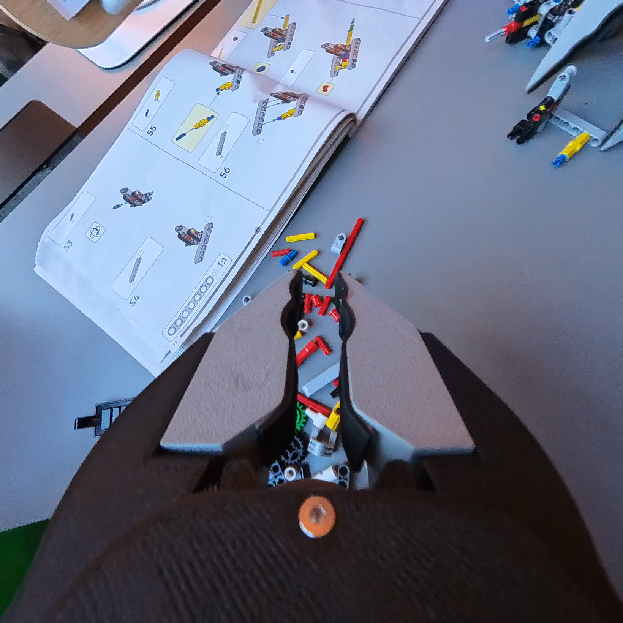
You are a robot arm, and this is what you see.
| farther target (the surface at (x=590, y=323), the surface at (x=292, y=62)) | the surface at (x=292, y=62) |
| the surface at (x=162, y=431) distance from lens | 69 mm |
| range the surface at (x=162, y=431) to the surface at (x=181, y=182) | 262 mm |
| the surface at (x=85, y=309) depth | 271 mm |
